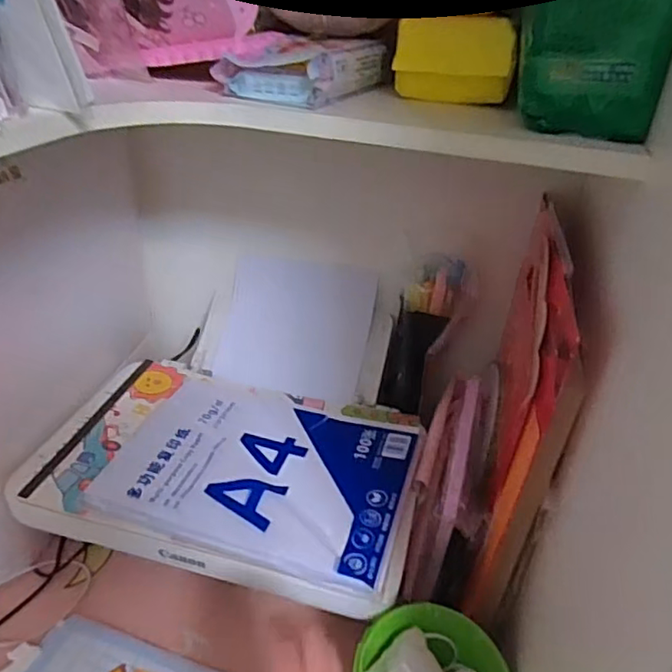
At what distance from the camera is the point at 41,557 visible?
0.709 meters

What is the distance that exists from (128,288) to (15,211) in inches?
9.03

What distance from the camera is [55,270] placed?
71.5 cm

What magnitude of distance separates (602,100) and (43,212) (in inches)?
23.01

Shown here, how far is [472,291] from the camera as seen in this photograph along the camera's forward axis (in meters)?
0.782

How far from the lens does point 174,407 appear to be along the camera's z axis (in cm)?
71.5

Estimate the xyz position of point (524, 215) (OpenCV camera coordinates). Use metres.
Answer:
(0.232, -0.148, 0.729)

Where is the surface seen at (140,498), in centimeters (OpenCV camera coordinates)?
(-19.2, 15.9, 58.0)

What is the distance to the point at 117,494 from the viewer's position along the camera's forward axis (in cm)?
58.7

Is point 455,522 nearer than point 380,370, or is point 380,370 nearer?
point 455,522

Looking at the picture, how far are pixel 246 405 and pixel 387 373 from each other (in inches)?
8.84

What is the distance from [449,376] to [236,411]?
295mm

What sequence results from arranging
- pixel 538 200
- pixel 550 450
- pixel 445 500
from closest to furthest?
pixel 550 450 → pixel 445 500 → pixel 538 200

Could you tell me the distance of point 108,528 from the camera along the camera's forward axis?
23.19 inches

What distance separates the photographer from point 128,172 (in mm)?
814

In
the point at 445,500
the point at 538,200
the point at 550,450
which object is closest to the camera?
the point at 550,450

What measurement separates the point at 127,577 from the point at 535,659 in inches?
17.92

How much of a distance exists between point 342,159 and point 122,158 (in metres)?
0.296

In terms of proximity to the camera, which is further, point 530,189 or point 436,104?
point 530,189

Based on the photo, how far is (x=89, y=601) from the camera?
2.212 ft

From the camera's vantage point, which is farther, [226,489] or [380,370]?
[380,370]

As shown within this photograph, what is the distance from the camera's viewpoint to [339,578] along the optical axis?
1.730 ft

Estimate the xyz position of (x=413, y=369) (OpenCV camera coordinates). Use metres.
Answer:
(0.100, 0.043, 0.766)
